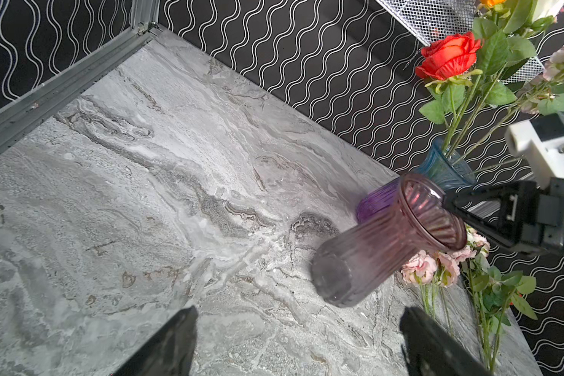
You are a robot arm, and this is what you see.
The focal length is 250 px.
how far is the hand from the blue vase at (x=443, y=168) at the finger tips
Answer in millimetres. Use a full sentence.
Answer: Right now, the blue vase at (x=443, y=168) is 421 millimeters from the gripper tips.
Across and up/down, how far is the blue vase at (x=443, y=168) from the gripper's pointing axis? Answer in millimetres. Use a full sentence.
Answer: The in-plane displacement from the gripper axis to the blue vase at (x=443, y=168) amounts to 241 millimeters right and 87 millimeters down.
